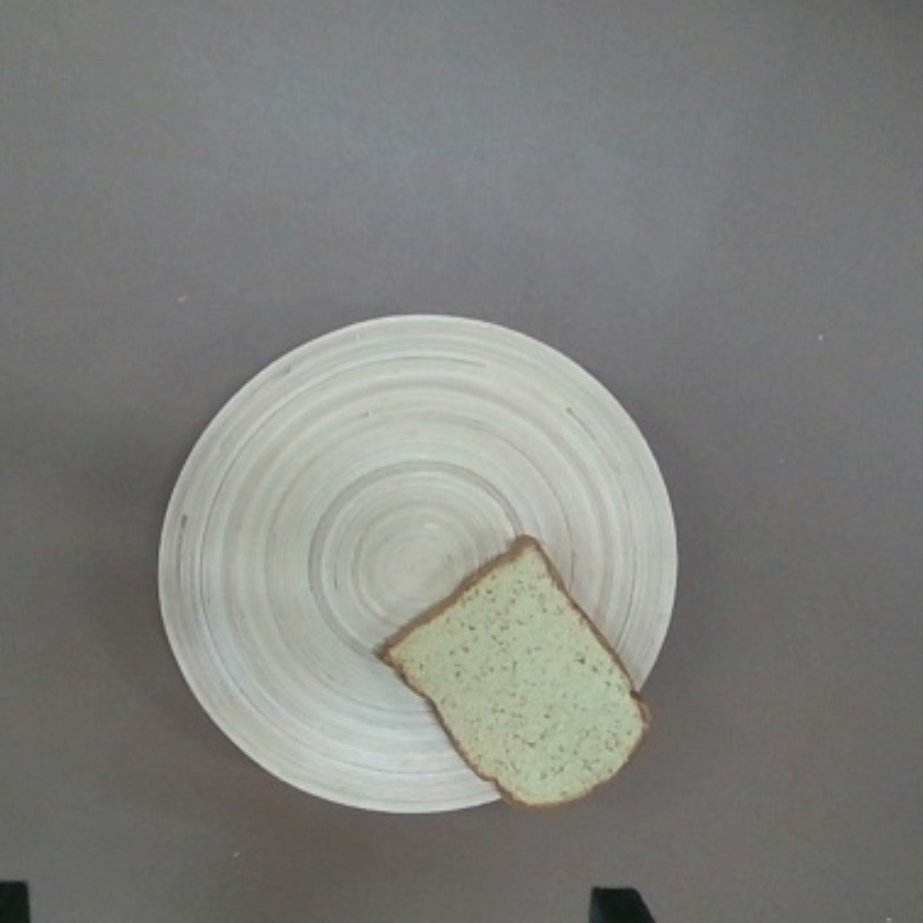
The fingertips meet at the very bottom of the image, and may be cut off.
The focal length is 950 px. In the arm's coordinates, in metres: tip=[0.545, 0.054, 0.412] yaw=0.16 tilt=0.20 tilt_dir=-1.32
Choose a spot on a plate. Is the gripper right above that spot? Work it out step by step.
Plate: at (318, 538)
Going straight down, the gripper lands at: (342, 455)
Error right in the image ≈ -0.015 m
Error up in the image ≈ -0.051 m
Image right, in the arm's axes = (cos(yaw), sin(yaw)) = (cos(0.16), sin(0.16)) = (0.987, 0.159)
Image up, in the arm's axes = (-sin(yaw), cos(yaw)) = (-0.159, 0.987)
Move = error right * image right + error up * image up = -0.015 * (0.987, 0.159) + (-0.051) * (-0.159, 0.987) = (-0.007, -0.053) m
New position = tip + move = (0.545, 0.054) + (-0.007, -0.053) = (0.538, 0.001) m
Distance to move = sqrt((-0.007)^2 + (-0.053)^2) = 0.053 m
Lined up (within 0.02 m)? 0.053 >= 0.02, so no
